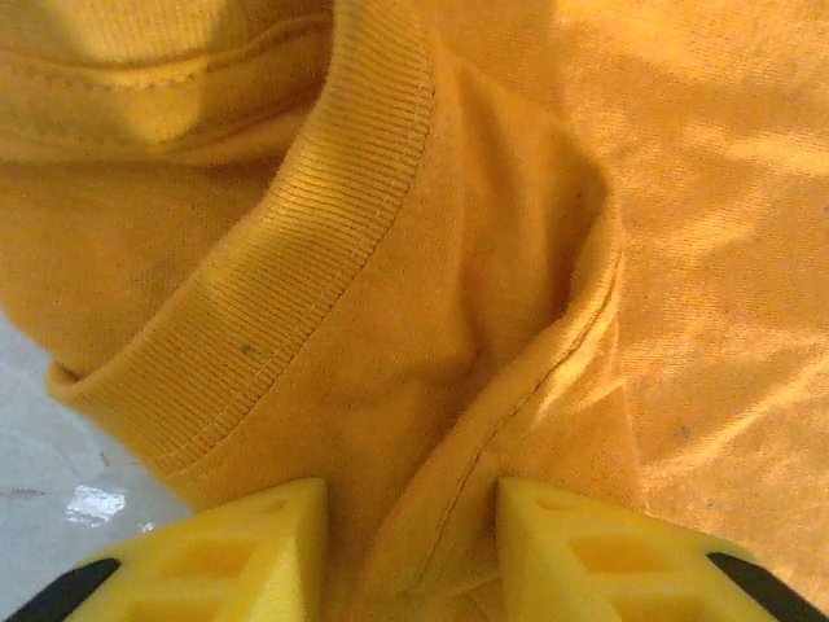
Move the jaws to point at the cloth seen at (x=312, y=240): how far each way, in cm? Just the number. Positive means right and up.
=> -1, +5
